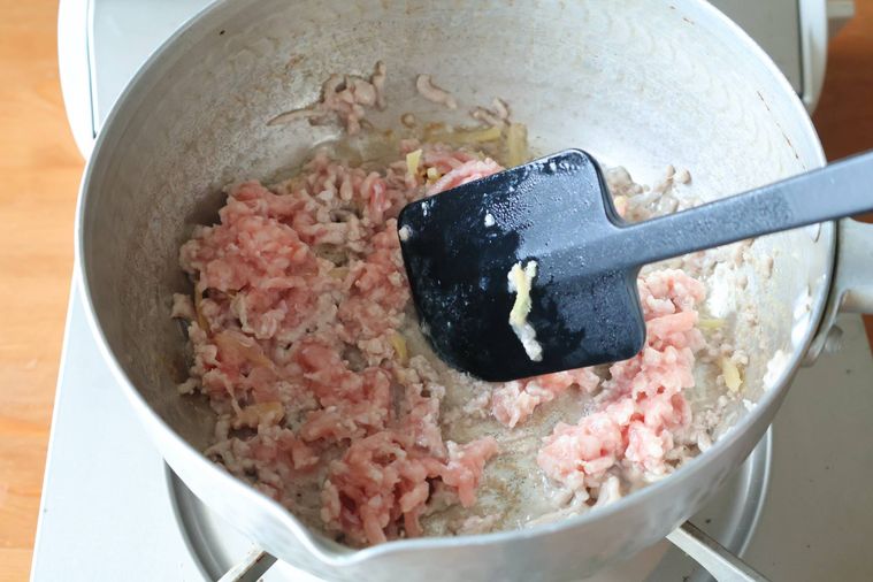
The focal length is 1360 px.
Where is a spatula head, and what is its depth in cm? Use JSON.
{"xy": [511, 237], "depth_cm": 38.7}
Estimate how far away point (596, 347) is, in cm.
38.0
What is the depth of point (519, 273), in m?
0.38
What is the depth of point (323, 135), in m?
0.44
